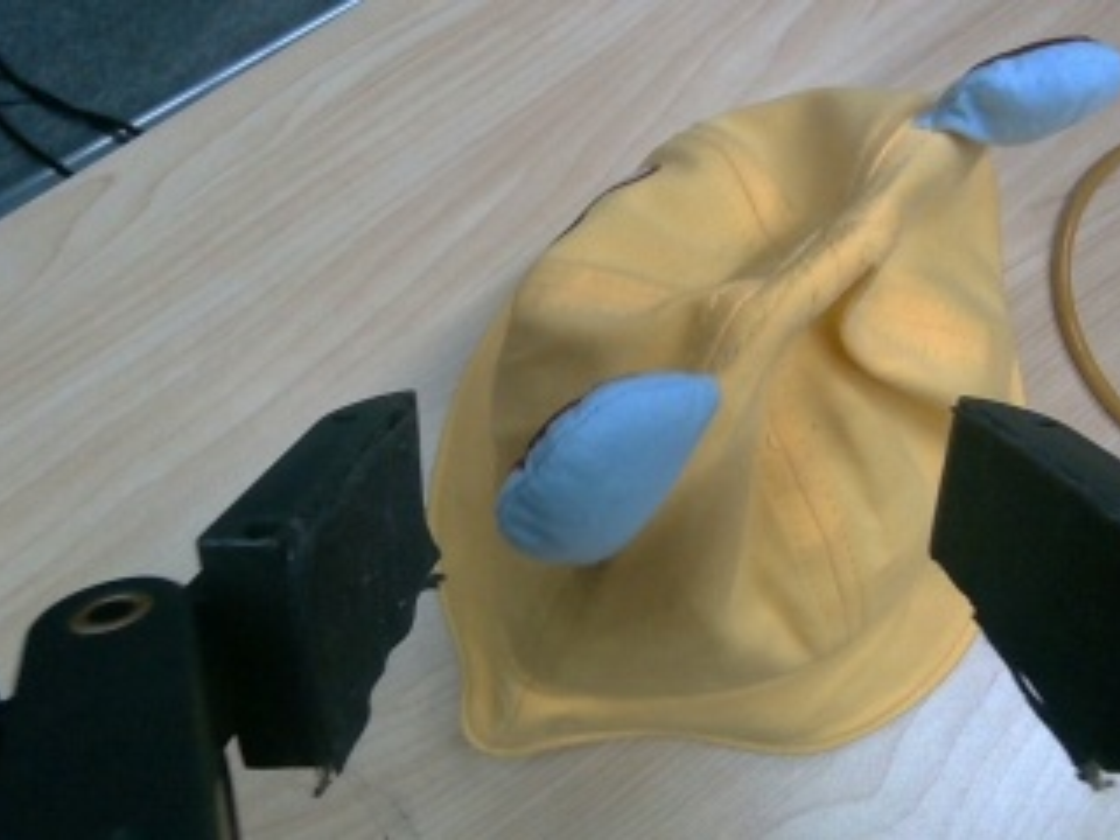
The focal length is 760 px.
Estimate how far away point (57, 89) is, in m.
1.08
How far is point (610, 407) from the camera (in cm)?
11.6
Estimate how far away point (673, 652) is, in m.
0.17
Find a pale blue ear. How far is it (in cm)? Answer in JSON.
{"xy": [589, 484], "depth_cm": 11.7}
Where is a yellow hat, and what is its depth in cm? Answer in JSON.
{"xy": [740, 344], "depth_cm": 13.6}
